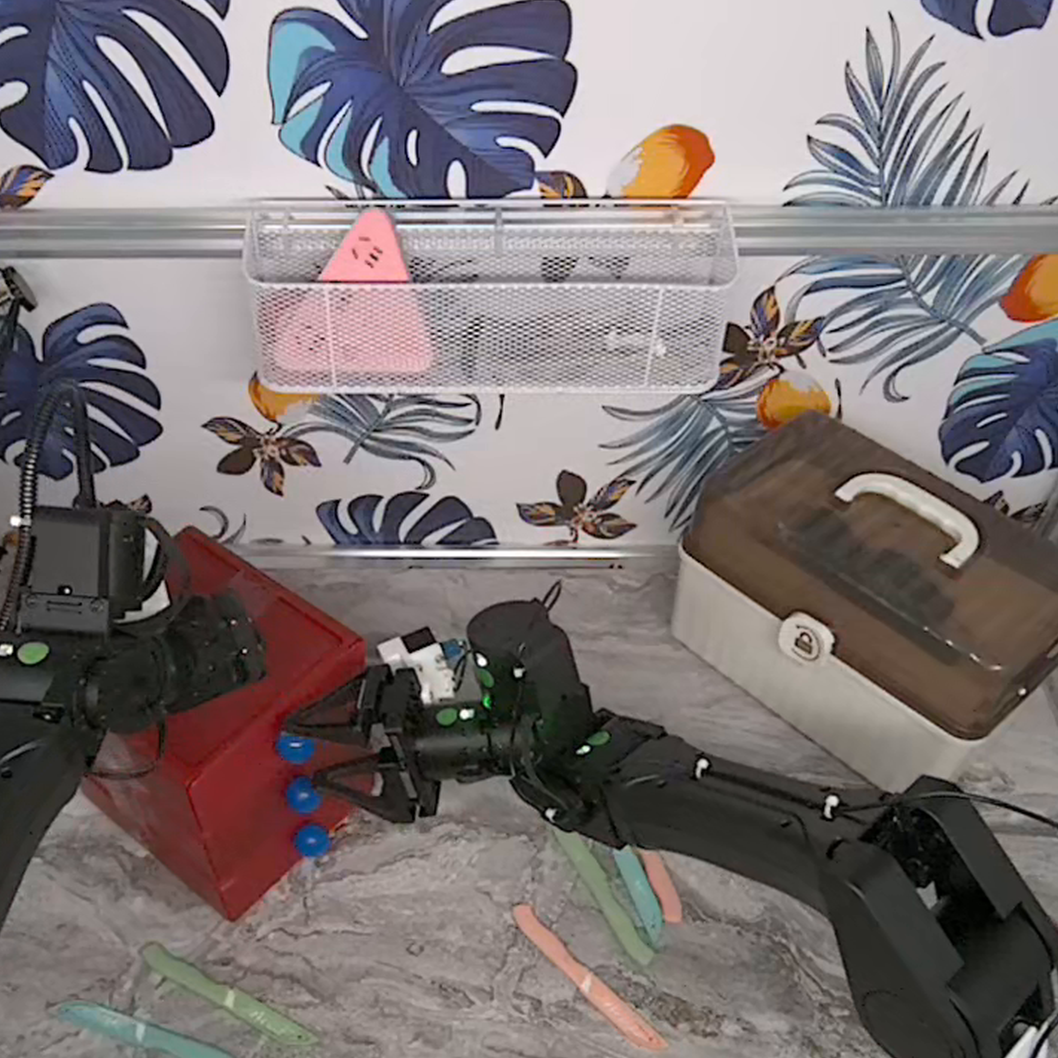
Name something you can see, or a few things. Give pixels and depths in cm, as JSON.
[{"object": "pink triangle item", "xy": [362, 329], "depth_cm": 89.4}, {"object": "white storage box brown lid", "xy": [826, 554], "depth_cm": 94.6}]
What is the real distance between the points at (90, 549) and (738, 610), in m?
0.621
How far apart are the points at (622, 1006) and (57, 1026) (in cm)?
46.3
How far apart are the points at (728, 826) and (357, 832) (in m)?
0.466
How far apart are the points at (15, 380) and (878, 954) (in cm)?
95.5
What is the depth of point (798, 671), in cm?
100.4
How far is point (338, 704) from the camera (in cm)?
81.6
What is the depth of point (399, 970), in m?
0.940
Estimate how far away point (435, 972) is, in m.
0.934
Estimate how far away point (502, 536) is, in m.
1.280
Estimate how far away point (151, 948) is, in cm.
94.7
